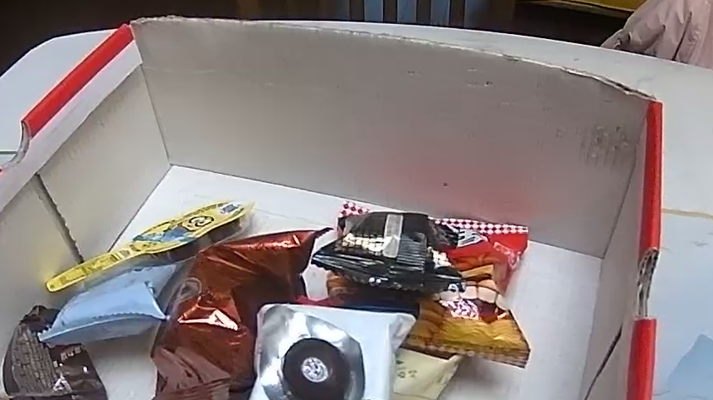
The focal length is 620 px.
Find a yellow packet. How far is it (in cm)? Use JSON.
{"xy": [171, 238], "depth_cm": 31.4}
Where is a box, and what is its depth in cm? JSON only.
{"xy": [295, 118], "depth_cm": 32.3}
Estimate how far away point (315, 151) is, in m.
0.335
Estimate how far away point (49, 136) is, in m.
0.271
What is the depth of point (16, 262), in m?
0.274
